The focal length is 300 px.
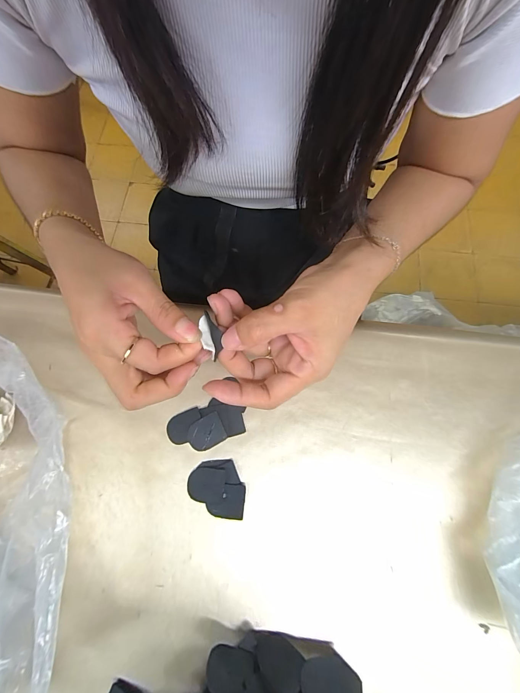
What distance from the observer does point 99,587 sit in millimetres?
257

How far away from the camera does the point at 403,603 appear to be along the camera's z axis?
10.43 inches

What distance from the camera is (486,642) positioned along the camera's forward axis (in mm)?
260

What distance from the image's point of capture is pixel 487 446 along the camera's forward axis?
0.946ft

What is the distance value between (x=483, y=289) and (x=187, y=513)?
1.271m

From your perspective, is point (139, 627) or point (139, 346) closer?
point (139, 346)

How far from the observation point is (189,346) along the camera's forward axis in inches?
7.73

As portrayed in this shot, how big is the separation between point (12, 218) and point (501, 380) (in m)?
1.624

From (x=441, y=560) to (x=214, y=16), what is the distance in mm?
420

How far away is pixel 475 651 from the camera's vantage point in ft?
0.849

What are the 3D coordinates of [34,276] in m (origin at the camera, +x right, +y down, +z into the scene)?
(-0.936, -0.297, 1.154)

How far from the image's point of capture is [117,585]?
258 mm

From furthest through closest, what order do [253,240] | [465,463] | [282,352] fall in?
[253,240], [465,463], [282,352]

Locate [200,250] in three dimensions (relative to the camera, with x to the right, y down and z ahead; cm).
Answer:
(-8.5, -13.7, 39.7)

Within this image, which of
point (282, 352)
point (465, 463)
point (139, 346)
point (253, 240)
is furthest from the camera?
point (253, 240)

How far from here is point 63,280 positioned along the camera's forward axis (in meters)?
0.188

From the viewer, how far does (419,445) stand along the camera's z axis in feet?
0.952

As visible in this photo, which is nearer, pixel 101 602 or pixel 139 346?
pixel 139 346

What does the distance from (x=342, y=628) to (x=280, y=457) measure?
0.132 metres

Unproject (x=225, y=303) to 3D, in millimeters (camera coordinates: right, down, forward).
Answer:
(-25, -31, 199)

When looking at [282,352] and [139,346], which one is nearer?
[139,346]

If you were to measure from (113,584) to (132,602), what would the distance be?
2.1 centimetres

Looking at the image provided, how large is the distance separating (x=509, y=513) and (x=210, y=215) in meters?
0.419
